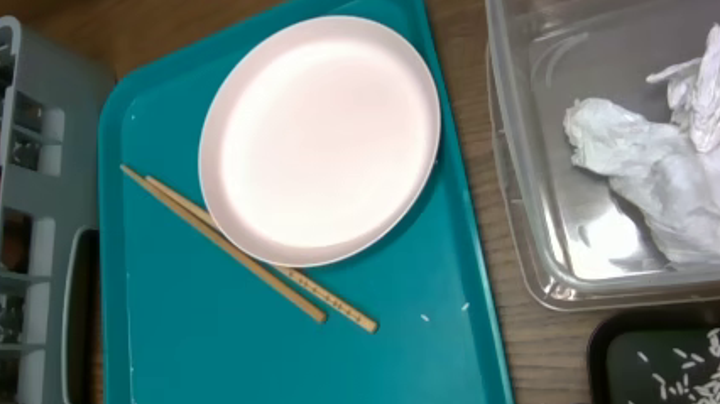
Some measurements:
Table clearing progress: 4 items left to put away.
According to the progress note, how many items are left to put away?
4 items
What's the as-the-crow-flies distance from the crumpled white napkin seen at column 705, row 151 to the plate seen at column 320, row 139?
about 9.1 in
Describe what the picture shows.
A pale plate and wooden chopsticks rest on a teal tray on a wooden surface, with a grey basket on the left and, on the right, a clear plastic container holding crumpled white material above a black container with white grains.
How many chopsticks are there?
Two
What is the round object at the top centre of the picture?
A plate
